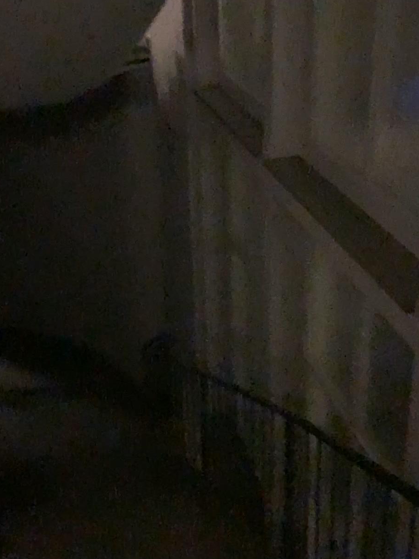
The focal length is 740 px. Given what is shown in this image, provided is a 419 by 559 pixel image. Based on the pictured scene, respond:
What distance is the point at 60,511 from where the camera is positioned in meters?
4.91

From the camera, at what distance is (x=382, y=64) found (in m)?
2.76

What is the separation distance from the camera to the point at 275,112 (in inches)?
140

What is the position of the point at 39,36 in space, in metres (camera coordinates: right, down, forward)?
(-0.93, -1.33, 3.94)

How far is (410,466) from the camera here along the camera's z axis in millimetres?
2553

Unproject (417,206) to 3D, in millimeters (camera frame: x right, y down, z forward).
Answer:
(715, -251, 2518)

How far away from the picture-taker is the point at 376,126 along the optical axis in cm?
287

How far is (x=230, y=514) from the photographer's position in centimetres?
454

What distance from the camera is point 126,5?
3.78 meters

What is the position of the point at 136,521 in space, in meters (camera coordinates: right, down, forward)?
(-0.43, 1.44, 4.57)

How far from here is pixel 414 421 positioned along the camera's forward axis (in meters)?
2.49

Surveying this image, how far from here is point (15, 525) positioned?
4728 mm
